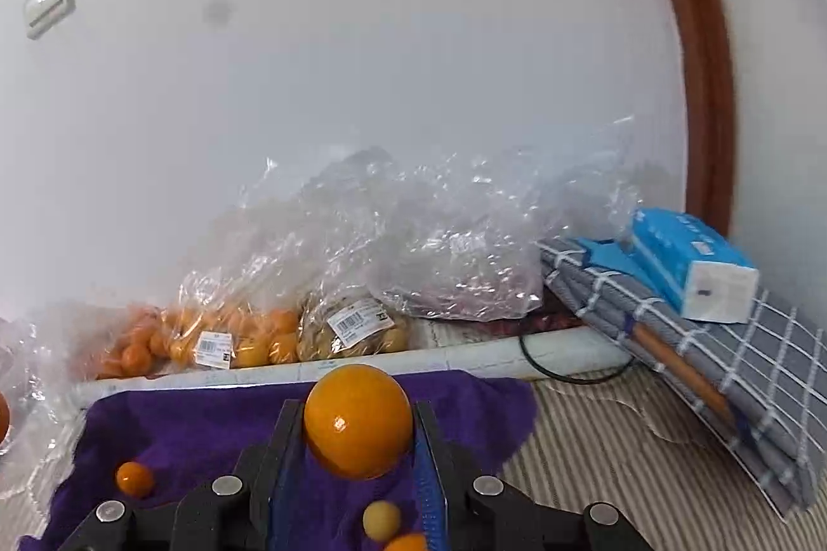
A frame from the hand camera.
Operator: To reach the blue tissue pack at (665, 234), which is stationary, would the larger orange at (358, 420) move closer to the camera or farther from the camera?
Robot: farther
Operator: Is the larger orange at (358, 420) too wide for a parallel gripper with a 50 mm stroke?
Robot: No
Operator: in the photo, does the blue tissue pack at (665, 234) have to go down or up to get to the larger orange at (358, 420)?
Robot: down
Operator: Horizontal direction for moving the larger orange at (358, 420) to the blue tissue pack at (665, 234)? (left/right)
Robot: right
